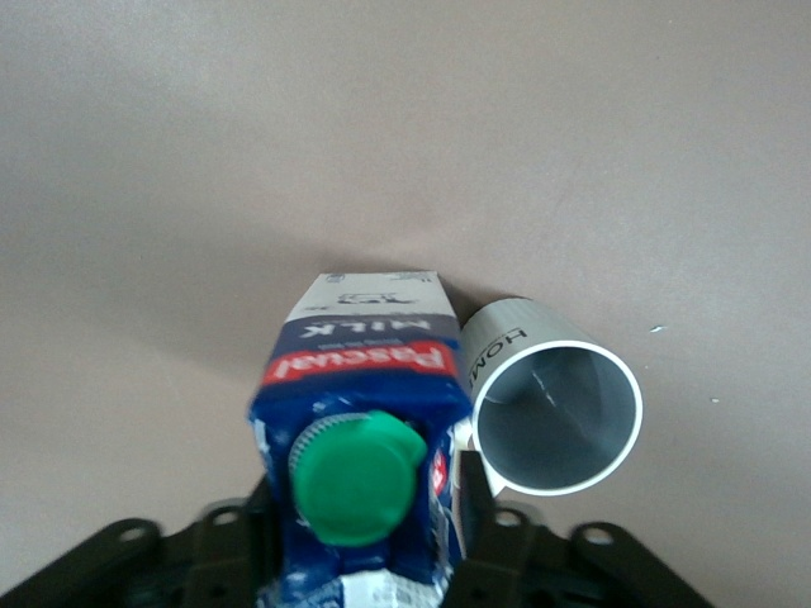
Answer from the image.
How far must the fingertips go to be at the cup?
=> 158 mm
